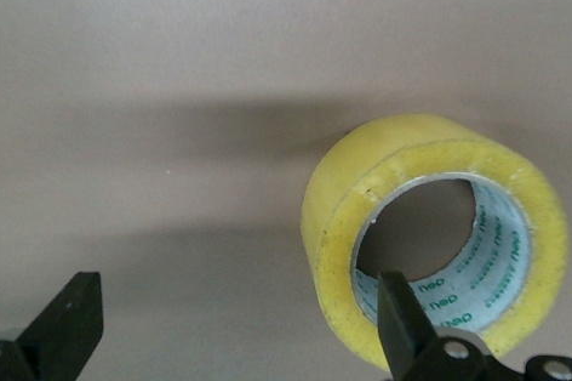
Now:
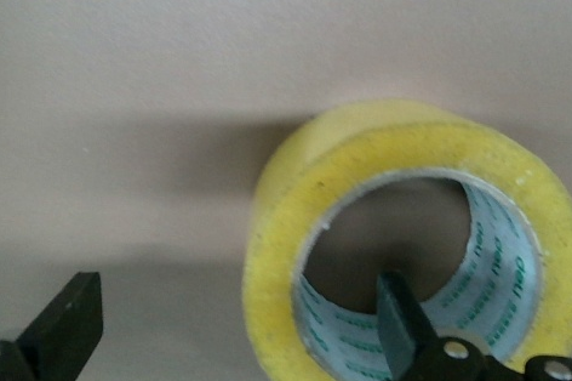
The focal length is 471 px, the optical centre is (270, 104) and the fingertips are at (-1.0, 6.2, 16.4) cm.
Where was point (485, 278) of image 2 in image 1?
[489, 248]
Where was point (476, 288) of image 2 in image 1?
[483, 256]
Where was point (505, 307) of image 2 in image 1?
[506, 269]
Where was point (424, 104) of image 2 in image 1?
[439, 118]
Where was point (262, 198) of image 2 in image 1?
[323, 197]
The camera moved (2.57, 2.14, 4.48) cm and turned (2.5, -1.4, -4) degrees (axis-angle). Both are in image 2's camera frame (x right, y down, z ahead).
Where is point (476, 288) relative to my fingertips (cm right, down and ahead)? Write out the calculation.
In image 1: (483, 256)
Lens distortion: small, but the parallax is too slight for a reliable depth
Estimated depth ≈ 17.8 cm
Right of the camera = (x - centre x) * depth / focal length = (476 - 270) * 17.8 / 471 = 7.8 cm
Down from the camera = (y - centre y) * depth / focal length = (288 - 104) * 17.8 / 471 = 7.0 cm
Offset = (right, down, depth) - fingertips = (7.8, 7.0, 17.8) - (-1.0, 6.2, 16.4) = (8.8, 0.8, 1.4) cm
Would closing now pinch that exact spot? no
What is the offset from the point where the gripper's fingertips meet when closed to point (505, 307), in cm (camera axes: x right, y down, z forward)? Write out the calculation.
In image 1: (506, 269)
Lens distortion: small
With the camera's turn undone = (506, 269) rotated by (-2.5, 1.4, 4) degrees = (512, 312)
Shift in x = 512 - 505 = 7 px, too small to triangulate
Estimated depth ≈ 15.9 cm
Right of the camera = (x - centre x) * depth / focal length = (505 - 270) * 15.9 / 471 = 7.9 cm
Down from the camera = (y - centre y) * depth / focal length = (307 - 104) * 15.9 / 471 = 6.9 cm
Offset = (right, down, depth) - fingertips = (7.9, 6.9, 15.9) - (-1.0, 6.2, 16.4) = (8.9, 0.7, -0.5) cm
Would closing now pinch that exact spot? no
